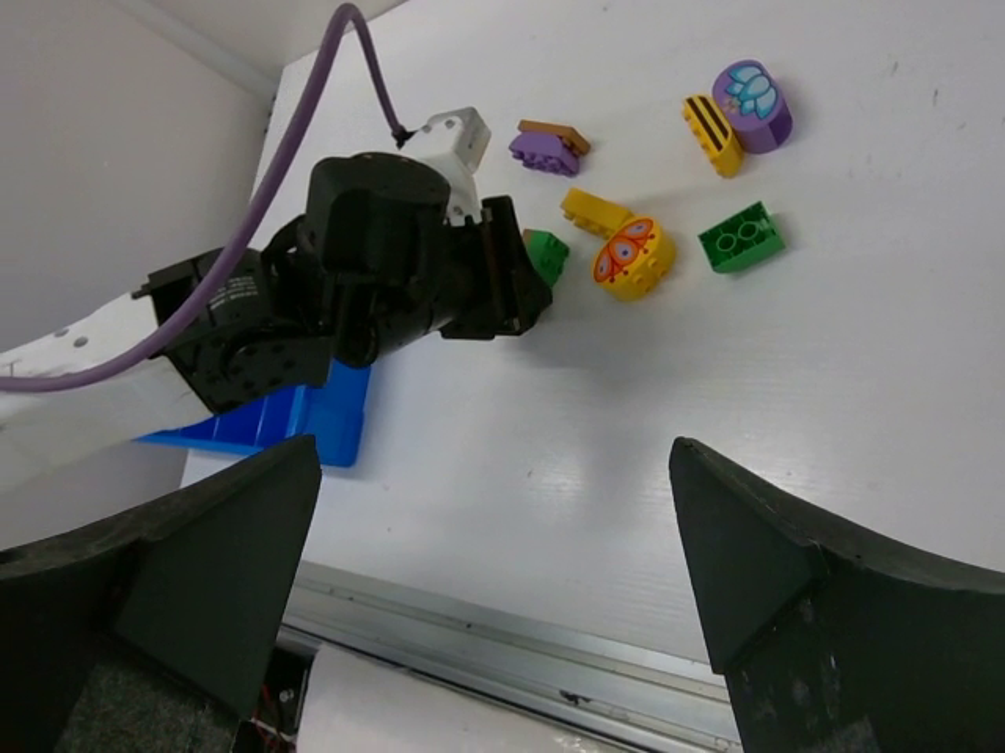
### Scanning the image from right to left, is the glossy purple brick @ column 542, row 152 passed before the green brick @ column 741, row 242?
No.

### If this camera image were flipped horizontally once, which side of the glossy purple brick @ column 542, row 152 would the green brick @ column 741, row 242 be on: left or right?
Left.

